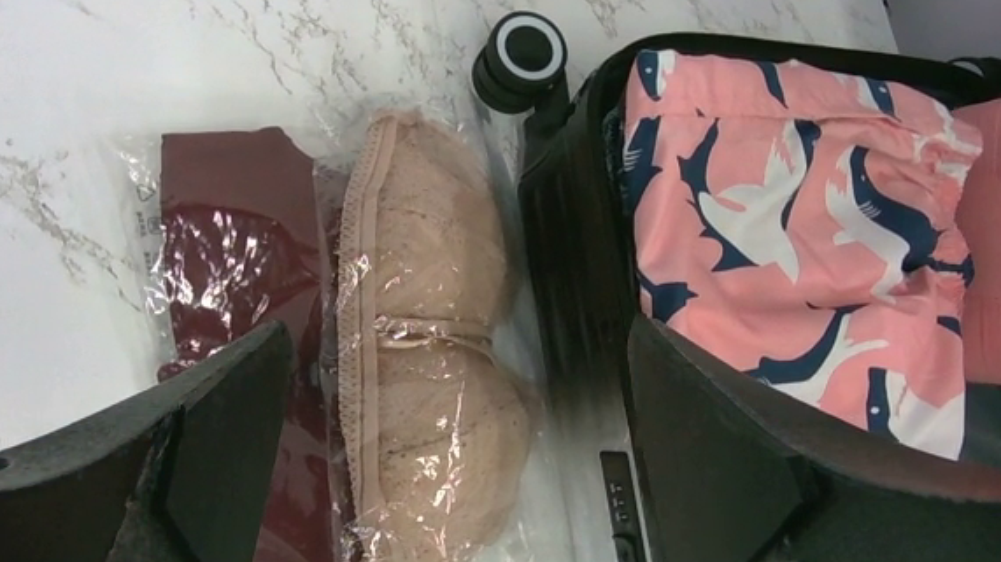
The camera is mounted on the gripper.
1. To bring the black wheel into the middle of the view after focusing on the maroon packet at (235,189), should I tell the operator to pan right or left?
Right
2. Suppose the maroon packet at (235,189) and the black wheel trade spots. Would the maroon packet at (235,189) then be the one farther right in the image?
Yes
